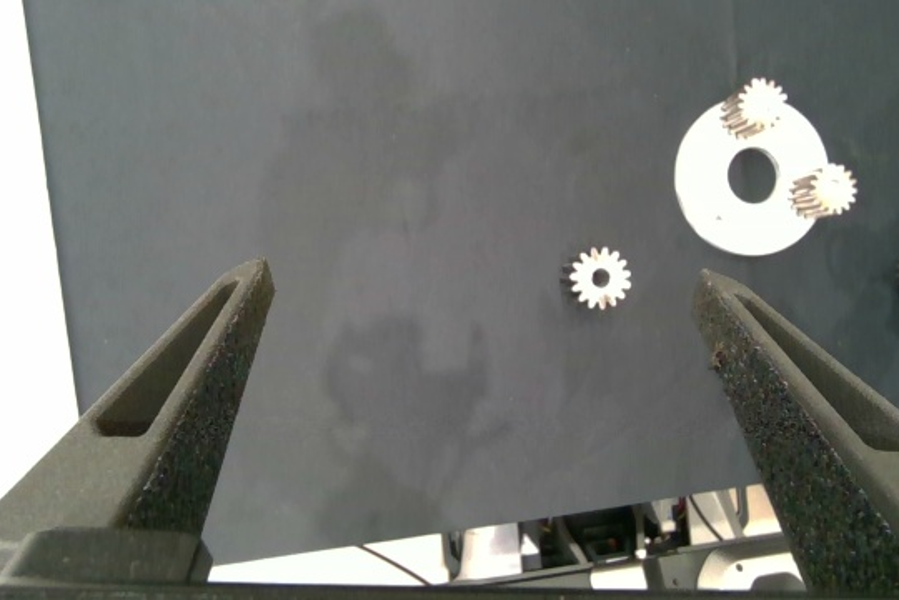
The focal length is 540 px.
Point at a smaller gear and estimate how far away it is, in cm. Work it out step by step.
Pixel: (598, 275)
Edges: (570, 278), (628, 278)
Apparent size = 628 - 570 = 58 px
Real size ≈ 4.8 cm
Depth = focal length * real size / apparent size = 540 * 4.8 / 58 = 44.7 cm
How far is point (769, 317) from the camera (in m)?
0.107
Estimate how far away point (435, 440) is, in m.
0.460
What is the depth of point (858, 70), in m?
0.489
